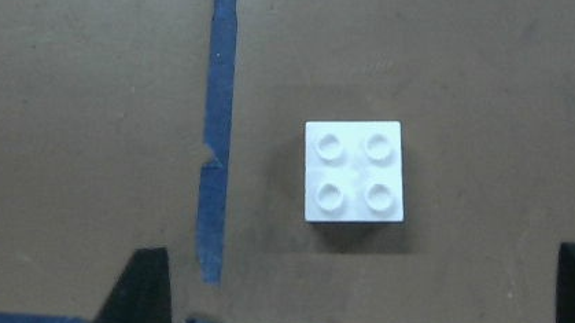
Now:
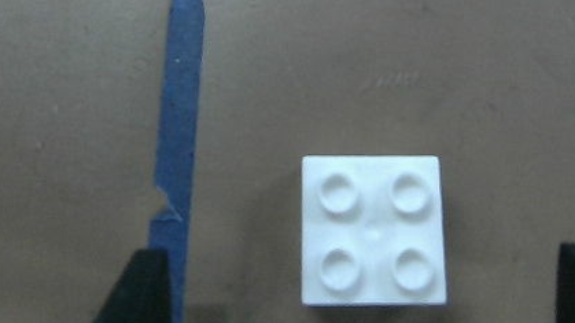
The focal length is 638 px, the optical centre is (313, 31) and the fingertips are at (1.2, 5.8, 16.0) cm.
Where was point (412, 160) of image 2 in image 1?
[382, 124]
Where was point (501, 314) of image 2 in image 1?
[447, 232]
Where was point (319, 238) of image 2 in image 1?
[316, 176]
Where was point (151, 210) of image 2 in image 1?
[201, 161]
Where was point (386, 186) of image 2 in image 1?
[362, 142]
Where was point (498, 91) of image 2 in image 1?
[450, 75]
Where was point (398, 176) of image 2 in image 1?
[371, 135]
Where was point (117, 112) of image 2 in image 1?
[176, 91]
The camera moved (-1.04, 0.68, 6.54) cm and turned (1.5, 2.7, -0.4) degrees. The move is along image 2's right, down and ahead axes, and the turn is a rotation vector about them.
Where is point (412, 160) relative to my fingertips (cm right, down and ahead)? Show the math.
In image 1: (382, 124)
Lens distortion: small
Corrected for the turn = (382, 124) rotated by (-1.5, -2.7, 0.4) degrees = (351, 141)
Parallax in x = 351 − 412 = -61 px
Pixels from centre = 351 − 313 = 38 px
Depth = (focal length × move right − pixels from centre × move ahead) / parallax = (638 × (-1.04) − 38 × 6.54) / (-61) = (-663.52 − 248.52) / (-61) = -912.04 / (-61) = 15.0 cm
Right of the camera = (x − centre x) × depth / focal length = (412 − 313) × 15.0 / 638 = 2.3 cm
Down from the camera = (y − centre y) × depth / focal length = (160 − 31) × 15.0 / 638 = 3.0 cm
Offset = (right, down, depth) − fingertips = (2.3, 3.0, 15.0) − (1.2, 5.8, 16.0) = (1.1, -2.8, -1.0) cm
Between the fingers? no
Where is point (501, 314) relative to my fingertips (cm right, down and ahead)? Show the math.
In image 1: (447, 232)
Lens distortion: small
Corrected for the turn = (447, 232) rotated by (-1.5, -2.7, 0.4) degrees = (415, 250)
Parallax in x = 415 − 501 = -86 px
Pixels from centre = 415 − 313 = 102 px
Depth = (focal length × move right − pixels from centre × move ahead) / parallax = (638 × (-1.04) − 102 × 6.54) / (-86) = (-663.52 − 667.08) / (-86) = -1330.6 / (-86) = 15.5 cm
Right of the camera = (x − centre x) × depth / focal length = (501 − 313) × 15.5 / 638 = 4.6 cm
Down from the camera = (y − centre y) × depth / focal length = (314 − 31) × 15.5 / 638 = 6.9 cm
Offset = (right, down, depth) − fingertips = (4.6, 6.9, 15.5) − (1.2, 5.8, 16.0) = (3.4, 1.1, -0.5) cm
Between the fingers? maybe
